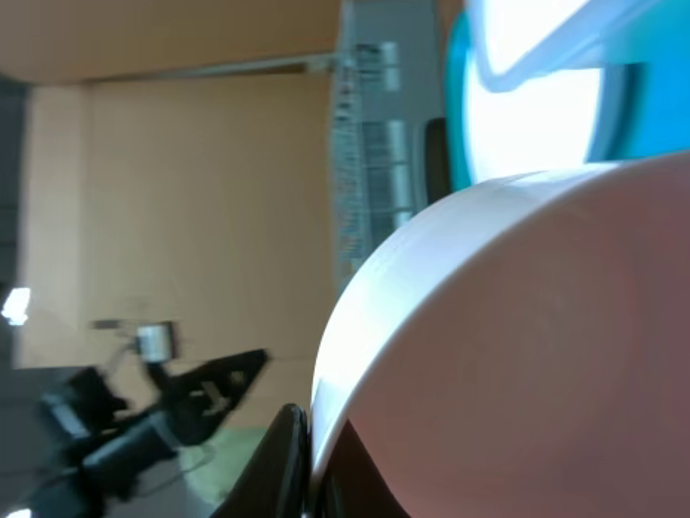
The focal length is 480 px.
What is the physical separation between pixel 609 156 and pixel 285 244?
2.563 ft

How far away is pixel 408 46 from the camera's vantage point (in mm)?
554

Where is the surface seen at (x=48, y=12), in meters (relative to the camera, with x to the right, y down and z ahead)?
(-0.466, -0.387, 0.714)

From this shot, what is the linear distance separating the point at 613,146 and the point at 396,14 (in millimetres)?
385

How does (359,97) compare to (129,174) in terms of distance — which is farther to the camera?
(129,174)

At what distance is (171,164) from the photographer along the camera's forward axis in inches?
38.27

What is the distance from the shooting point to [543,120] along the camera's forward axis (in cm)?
30.7

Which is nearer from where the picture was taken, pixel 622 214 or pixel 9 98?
pixel 622 214

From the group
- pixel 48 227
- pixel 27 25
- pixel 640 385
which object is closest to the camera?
pixel 640 385

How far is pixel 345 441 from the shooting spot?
0.08 m

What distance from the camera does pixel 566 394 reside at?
5.67 inches

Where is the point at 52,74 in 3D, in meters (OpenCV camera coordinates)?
(-0.582, -0.367, 0.909)

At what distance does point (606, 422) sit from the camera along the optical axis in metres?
0.15

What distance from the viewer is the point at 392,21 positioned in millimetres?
556

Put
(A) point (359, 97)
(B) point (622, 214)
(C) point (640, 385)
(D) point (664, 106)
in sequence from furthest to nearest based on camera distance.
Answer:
1. (A) point (359, 97)
2. (D) point (664, 106)
3. (C) point (640, 385)
4. (B) point (622, 214)

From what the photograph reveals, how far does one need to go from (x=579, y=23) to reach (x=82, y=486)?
0.54 m

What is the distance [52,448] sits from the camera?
467mm

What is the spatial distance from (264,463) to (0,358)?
3072 mm

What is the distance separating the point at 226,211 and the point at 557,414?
2.964 feet

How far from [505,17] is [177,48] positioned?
0.85 m

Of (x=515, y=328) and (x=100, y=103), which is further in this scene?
(x=100, y=103)

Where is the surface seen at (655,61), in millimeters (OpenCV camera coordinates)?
(139, -89, 225)

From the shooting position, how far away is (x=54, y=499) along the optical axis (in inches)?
17.62
